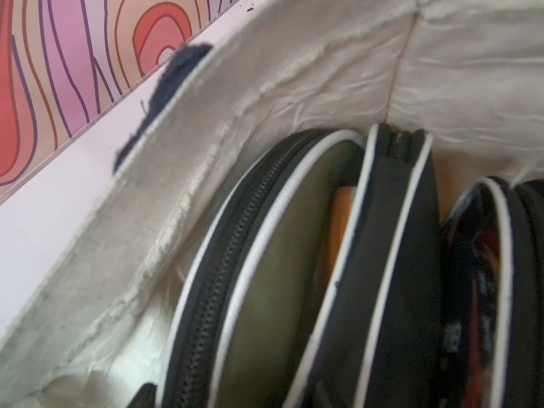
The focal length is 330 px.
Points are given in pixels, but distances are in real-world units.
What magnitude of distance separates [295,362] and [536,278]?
3.06 inches

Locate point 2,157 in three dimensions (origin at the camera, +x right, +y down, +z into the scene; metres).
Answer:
(-0.322, -0.052, 0.357)

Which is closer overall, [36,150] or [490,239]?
[490,239]

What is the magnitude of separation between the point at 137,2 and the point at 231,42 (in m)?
0.399

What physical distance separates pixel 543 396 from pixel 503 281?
2.9cm

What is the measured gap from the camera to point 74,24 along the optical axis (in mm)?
350

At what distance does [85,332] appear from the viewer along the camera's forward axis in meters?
0.101

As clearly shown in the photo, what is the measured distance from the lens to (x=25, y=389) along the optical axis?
97 mm

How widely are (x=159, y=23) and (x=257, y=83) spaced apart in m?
0.415

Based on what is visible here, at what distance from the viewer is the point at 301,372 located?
0.307ft

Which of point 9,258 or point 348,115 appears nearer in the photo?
point 348,115

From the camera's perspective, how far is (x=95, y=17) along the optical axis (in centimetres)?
36.5

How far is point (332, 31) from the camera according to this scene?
101 mm

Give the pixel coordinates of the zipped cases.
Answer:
[395,278]

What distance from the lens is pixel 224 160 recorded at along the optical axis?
0.107 m

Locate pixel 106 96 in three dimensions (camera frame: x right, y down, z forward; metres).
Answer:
(-0.227, -0.137, 0.427)

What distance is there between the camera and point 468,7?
0.106 metres

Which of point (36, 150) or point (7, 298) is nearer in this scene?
point (7, 298)
